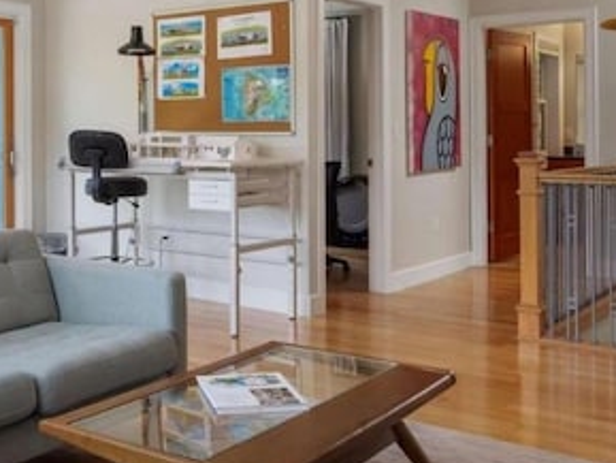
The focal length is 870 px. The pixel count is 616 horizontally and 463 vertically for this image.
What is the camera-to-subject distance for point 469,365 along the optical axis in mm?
4628

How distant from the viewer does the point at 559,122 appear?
10.3 m

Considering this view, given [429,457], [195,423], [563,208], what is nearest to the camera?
[195,423]

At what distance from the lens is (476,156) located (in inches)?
304

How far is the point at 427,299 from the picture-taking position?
6.29m

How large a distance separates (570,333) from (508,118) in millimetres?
3116

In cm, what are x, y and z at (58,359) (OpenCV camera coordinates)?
(-84, 43, 288)

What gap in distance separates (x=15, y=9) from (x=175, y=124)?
1.65 m

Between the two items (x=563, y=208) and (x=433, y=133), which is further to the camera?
(x=433, y=133)

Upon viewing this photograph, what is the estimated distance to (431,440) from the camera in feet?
11.4

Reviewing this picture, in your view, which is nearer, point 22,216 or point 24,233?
point 24,233

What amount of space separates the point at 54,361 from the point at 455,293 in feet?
13.6

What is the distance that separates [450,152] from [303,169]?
2.18 meters

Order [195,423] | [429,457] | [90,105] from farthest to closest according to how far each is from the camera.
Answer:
[90,105] > [429,457] > [195,423]

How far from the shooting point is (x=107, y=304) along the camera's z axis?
3.46m

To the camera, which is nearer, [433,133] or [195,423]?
[195,423]

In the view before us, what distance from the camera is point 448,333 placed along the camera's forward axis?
5290mm

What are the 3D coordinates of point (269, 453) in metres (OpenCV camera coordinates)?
(-0.09, 0.51, 2.07)

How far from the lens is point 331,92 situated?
322 inches

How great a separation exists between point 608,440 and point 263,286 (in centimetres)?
269

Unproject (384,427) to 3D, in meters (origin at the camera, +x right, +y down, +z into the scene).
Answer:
(0.20, 0.53, 2.47)

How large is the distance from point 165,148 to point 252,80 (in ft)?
2.57

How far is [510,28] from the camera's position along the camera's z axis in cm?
781
